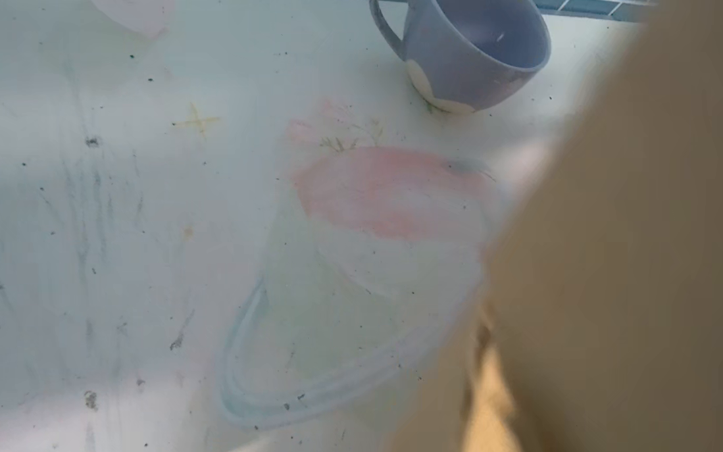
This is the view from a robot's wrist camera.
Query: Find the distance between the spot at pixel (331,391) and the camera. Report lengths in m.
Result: approximately 0.254 m
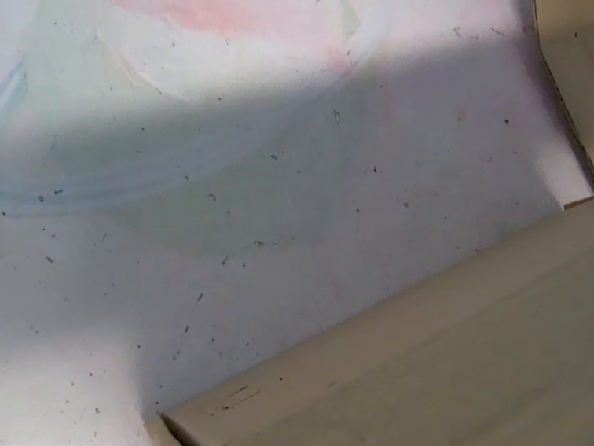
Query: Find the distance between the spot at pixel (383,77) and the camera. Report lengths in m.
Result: approximately 0.349 m
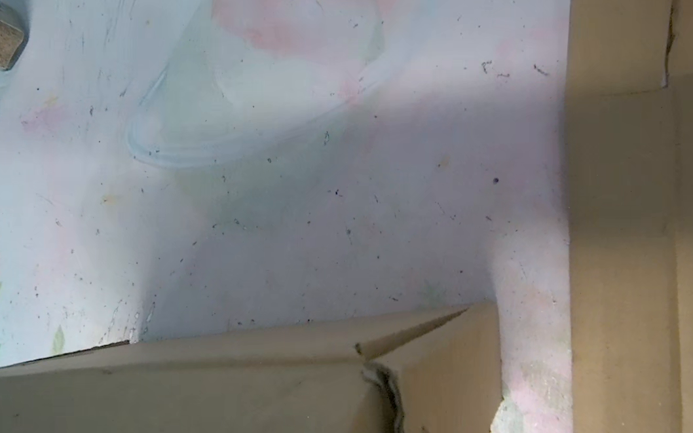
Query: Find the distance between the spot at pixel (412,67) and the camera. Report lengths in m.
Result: approximately 0.288 m
